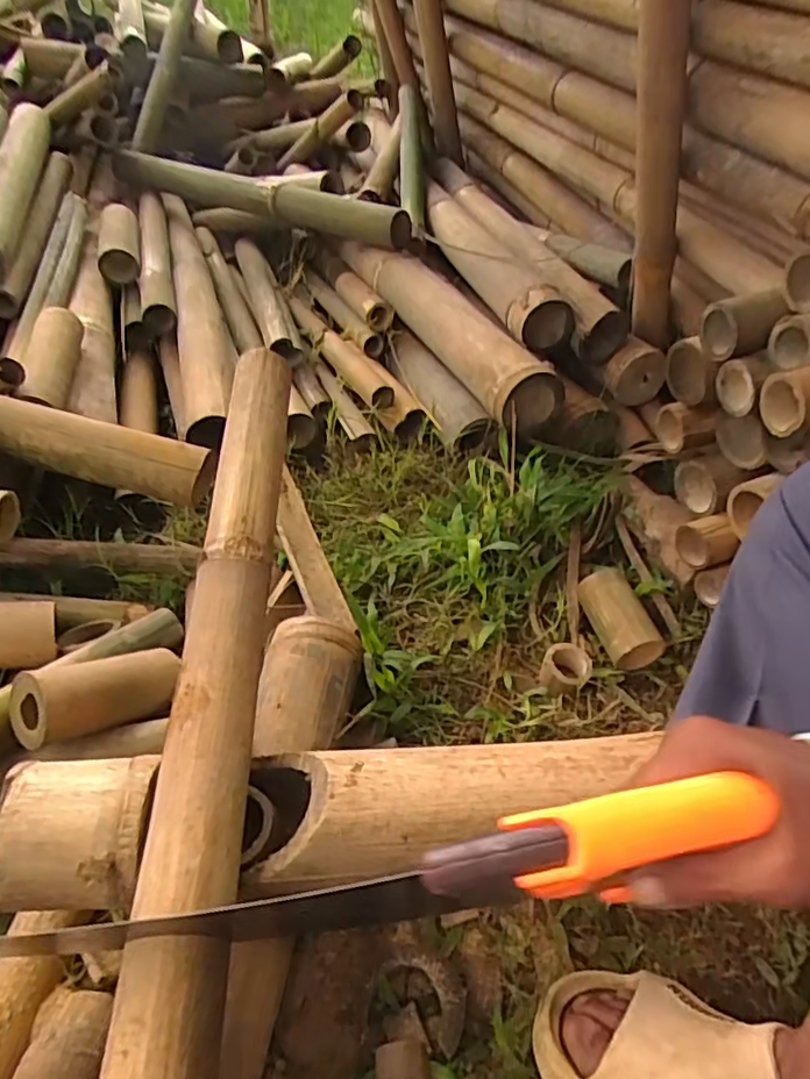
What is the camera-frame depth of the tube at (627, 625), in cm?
70.1
